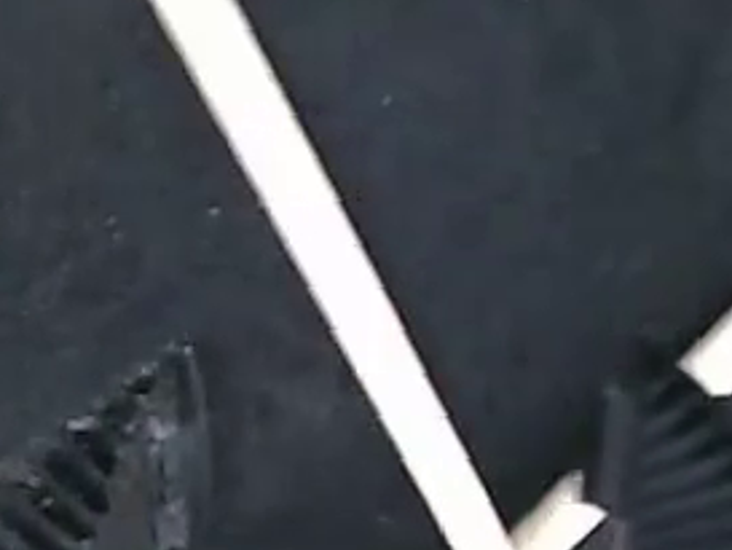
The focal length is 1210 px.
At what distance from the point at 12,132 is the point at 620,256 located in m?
0.071

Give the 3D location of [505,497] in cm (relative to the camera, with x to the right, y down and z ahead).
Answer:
(1.7, 2.7, 14.9)

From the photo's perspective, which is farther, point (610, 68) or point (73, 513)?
point (610, 68)

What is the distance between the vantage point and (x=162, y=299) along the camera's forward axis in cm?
12.9

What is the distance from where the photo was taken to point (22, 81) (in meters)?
0.118

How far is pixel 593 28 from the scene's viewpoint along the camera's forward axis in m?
0.137

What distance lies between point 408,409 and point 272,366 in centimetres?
1.6

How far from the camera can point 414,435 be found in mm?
138

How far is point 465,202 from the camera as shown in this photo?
13.8cm

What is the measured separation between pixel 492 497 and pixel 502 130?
4.4cm

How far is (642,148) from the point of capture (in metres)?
0.143

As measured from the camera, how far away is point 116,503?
0.356ft

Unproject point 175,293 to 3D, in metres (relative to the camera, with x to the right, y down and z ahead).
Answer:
(-0.020, 0.002, 0.129)

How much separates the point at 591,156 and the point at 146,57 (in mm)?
53

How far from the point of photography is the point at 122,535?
0.107m

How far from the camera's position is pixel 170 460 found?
123mm

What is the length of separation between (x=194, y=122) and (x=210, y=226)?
1.1cm

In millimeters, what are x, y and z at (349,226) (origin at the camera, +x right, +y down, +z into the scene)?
(-2, -5, 133)

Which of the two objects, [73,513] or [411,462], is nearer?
[73,513]
